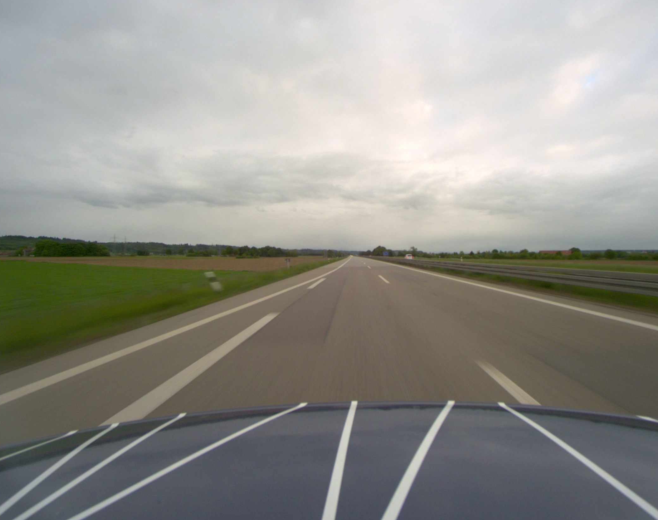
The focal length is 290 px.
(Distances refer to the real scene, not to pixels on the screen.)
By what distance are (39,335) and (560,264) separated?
1587 inches

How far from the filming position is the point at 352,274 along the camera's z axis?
2394 centimetres

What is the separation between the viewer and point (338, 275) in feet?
75.9

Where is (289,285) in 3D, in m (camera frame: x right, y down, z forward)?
(-2.23, 1.47, 17.14)

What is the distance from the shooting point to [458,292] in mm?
11477

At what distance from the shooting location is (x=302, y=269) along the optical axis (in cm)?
2968

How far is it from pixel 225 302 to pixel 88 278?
113 ft

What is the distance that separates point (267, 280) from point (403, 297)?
403 inches

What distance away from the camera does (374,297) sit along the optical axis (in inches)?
428

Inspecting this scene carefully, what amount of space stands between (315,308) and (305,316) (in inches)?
43.6

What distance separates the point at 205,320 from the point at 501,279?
44.6 ft

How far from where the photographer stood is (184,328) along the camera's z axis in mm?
7438

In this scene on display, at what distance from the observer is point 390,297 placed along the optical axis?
10.7m

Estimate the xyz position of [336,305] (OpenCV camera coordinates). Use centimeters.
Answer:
(32, 152, 965)

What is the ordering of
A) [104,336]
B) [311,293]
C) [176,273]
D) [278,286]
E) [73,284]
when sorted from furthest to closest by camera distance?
1. [176,273]
2. [73,284]
3. [278,286]
4. [311,293]
5. [104,336]

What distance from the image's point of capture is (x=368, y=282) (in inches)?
670

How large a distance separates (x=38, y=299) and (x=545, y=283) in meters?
29.3

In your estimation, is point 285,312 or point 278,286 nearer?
point 285,312

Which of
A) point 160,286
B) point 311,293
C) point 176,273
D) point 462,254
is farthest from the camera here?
point 462,254

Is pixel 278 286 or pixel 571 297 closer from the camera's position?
pixel 571 297

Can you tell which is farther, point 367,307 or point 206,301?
point 206,301

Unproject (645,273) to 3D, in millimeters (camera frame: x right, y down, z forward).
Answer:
(24994, 1060, 20278)

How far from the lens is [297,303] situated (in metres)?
10.4
